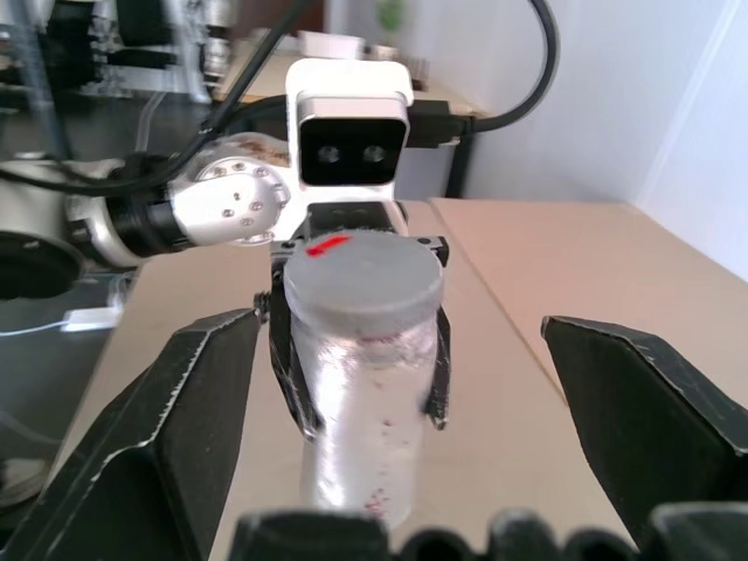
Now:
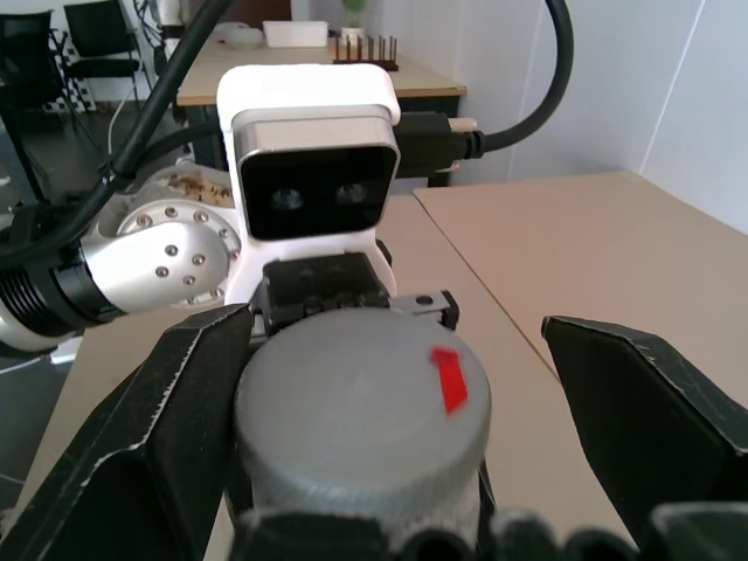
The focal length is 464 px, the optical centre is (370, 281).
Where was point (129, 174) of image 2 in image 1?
[221, 129]
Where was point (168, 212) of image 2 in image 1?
[237, 166]
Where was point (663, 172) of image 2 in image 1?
[662, 208]
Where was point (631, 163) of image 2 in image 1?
[634, 197]
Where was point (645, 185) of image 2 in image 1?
[645, 218]
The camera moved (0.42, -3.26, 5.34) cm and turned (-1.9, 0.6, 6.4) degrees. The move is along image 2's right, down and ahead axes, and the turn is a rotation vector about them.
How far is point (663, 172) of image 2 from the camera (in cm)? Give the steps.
In image 1: (662, 208)
Lens distortion: small
Without the rotation = (662, 208) rotated by (1.9, -0.6, -6.4) degrees = (646, 161)
Disparity in x = 646 − 663 = -17 px
Pixels from centre = 646 − 370 = 276 px
Depth = (focal length × move right − pixels from centre × move ahead) / disparity = (464 × 0.42 − 276 × 5.34) / (-17) = (194.88 − 1473.84) / (-17) = -1278.96 / (-17) = 75.2 cm
